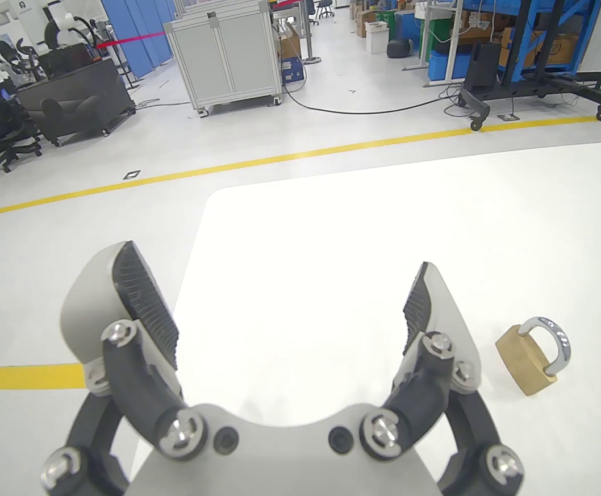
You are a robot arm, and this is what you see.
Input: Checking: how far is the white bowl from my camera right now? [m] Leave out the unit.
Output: No white bowl in this image.
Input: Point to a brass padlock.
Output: x=530, y=359
